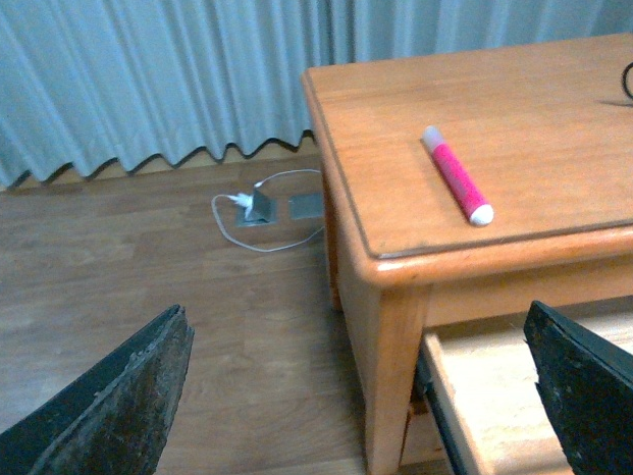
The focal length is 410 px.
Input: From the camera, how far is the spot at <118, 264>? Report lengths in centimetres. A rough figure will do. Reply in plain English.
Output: From the viewpoint of this photo, the spot at <118, 264> is 112 cm away.
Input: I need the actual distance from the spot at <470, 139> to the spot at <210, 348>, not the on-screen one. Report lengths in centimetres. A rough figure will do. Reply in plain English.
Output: In the real scene, the spot at <470, 139> and the spot at <210, 348> are separated by 70 cm, point to point.
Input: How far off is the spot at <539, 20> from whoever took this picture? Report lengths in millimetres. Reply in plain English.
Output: Measured from the camera, the spot at <539, 20> is 1255 mm away.
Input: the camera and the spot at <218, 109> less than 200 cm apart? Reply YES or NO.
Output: YES
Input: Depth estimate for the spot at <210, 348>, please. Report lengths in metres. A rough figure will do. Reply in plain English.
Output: The spot at <210, 348> has a depth from the camera of 0.88 m.
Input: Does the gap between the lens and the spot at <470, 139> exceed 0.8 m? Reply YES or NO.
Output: NO
